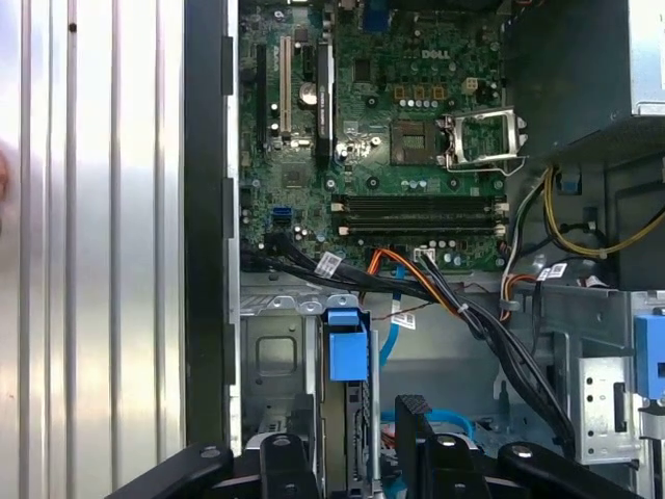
- depth reading for the spot at pixel (84, 349): 15 inches
- range to the spot at pixel (405, 45): 15 inches
- the spot at pixel (60, 203) depth from viewpoint: 15 inches
- lens-to-spot at pixel (299, 113) distance: 15 inches
- the spot at pixel (451, 347) range from camera: 16 inches
